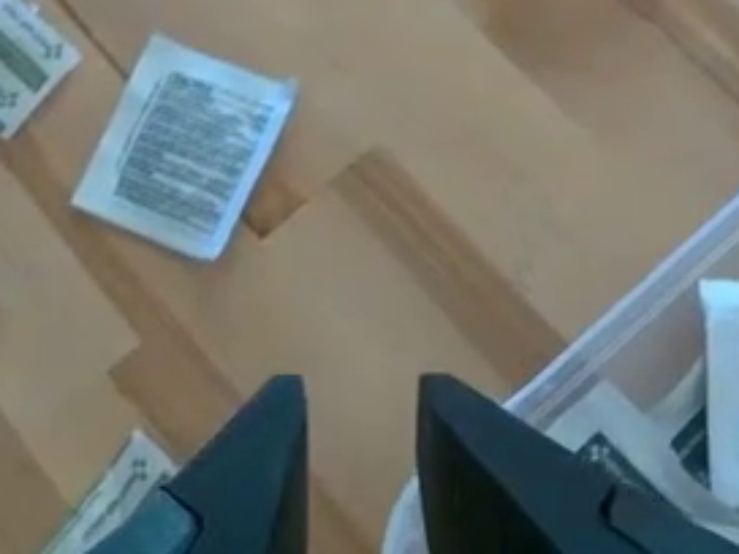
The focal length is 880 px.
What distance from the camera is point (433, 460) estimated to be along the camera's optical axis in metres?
0.10

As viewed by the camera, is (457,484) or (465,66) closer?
(457,484)

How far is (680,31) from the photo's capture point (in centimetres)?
25.5

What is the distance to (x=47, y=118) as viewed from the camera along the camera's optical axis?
25.9 centimetres

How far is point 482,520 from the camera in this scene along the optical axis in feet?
0.28

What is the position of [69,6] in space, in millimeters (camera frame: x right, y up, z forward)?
(-94, 84, 268)

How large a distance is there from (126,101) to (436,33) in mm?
93

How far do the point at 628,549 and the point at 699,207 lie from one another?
19.5 centimetres

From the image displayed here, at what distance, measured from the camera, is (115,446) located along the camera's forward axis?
23.8 centimetres

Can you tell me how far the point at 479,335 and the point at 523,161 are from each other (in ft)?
0.17

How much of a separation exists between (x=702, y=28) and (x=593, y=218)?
0.209 ft

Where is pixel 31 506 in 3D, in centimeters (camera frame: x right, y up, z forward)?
(-9.3, -6.3, 23.6)

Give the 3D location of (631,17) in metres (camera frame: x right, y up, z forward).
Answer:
(0.074, 0.074, 0.257)

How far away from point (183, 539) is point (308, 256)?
0.18 meters

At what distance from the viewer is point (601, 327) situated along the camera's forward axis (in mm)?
238

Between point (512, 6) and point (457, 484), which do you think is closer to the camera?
point (457, 484)

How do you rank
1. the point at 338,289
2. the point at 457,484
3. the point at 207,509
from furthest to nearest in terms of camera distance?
the point at 338,289
the point at 457,484
the point at 207,509

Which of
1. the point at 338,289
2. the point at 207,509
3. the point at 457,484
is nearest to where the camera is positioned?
the point at 207,509

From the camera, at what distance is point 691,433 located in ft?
0.73

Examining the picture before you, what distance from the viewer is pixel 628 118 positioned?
0.823ft

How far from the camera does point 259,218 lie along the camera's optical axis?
250 millimetres

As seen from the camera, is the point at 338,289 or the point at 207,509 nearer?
the point at 207,509

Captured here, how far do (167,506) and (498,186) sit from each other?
190mm
